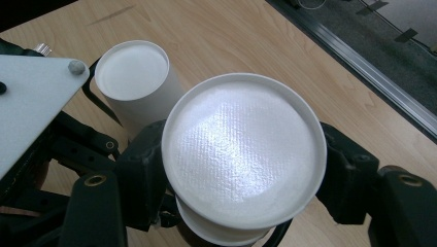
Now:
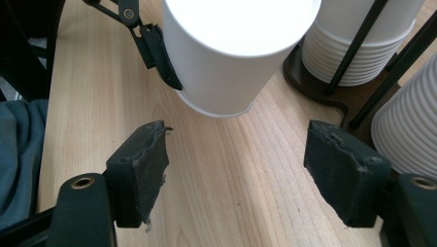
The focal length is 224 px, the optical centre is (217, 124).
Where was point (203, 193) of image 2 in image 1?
out of view
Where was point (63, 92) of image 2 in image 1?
out of view
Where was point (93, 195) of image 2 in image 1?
on the gripper
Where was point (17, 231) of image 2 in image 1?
on the gripper
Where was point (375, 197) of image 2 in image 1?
on the gripper
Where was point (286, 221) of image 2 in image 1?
out of view
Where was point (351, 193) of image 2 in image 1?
on the gripper
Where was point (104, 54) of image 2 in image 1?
out of view
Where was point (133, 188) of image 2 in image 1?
on the gripper
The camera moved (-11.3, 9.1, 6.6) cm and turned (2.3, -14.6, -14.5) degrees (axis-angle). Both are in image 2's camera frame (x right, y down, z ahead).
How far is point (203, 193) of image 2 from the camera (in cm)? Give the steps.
Match in image 1: out of view, so can't triangulate
Depth ≈ 18.9 cm
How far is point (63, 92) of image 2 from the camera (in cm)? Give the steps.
Match in image 1: out of view, so can't triangulate
Depth ≈ 26.8 cm
